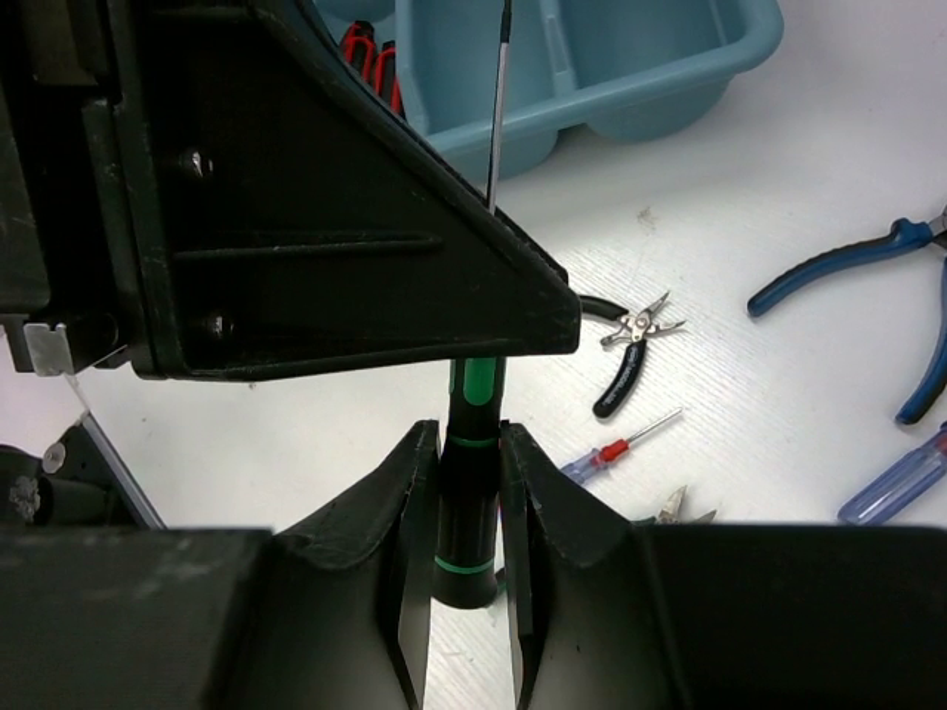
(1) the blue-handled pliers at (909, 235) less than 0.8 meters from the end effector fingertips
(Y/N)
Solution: Y
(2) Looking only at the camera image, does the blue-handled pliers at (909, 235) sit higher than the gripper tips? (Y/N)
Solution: Y.
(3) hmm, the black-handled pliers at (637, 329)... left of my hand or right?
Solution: I'm going with right.
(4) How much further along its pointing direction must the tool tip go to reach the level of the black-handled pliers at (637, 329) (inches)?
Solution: 7.5 inches in the pointing direction.
